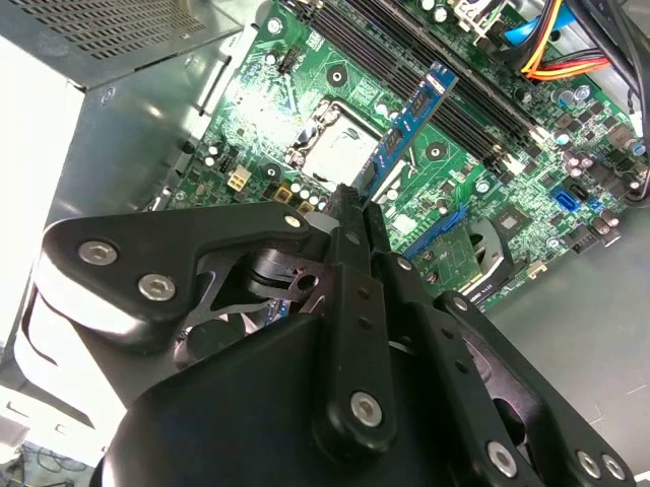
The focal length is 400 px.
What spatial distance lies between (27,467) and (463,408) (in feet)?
10.82

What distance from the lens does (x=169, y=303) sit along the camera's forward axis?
2.82 inches

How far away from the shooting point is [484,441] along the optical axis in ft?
0.23

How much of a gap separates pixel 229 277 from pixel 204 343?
0.392 ft

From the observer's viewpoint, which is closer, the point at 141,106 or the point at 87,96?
the point at 87,96

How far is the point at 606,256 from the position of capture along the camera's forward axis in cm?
24.6

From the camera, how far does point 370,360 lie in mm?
76

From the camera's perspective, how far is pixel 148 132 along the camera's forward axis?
0.592 ft

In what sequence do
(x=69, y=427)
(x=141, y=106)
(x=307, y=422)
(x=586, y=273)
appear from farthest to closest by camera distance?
1. (x=586, y=273)
2. (x=69, y=427)
3. (x=141, y=106)
4. (x=307, y=422)

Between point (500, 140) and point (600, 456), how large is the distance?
189mm

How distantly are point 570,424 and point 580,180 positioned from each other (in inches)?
7.83

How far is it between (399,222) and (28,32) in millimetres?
220

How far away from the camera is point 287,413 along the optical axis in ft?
0.22

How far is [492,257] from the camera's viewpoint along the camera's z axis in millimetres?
211

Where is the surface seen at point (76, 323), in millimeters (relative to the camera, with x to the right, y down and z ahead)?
(-44, 15, 71)

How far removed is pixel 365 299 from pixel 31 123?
106 mm

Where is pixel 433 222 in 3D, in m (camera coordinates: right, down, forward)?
(0.075, -0.012, 0.274)

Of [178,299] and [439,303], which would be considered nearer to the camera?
[178,299]

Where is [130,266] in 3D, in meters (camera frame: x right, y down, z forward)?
(-0.036, 0.005, 0.075)

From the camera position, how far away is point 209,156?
0.875ft

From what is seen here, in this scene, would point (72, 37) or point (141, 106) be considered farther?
point (141, 106)

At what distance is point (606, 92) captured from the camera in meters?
0.22

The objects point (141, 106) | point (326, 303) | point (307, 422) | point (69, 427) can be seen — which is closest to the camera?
point (307, 422)
